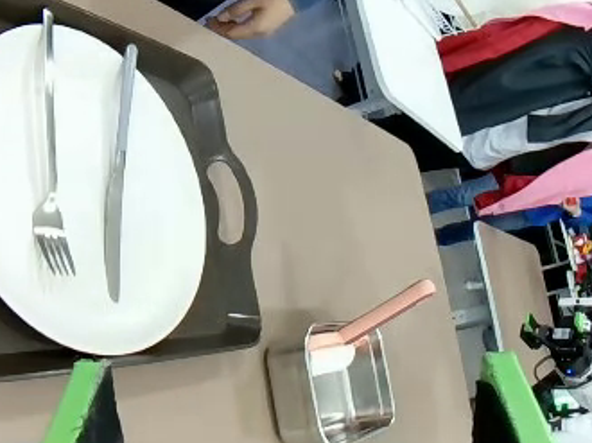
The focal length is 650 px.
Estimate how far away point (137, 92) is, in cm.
54.9
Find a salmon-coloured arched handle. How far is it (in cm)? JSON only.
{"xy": [418, 291], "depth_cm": 62.1}
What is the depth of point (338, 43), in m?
3.453
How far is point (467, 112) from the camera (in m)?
1.979
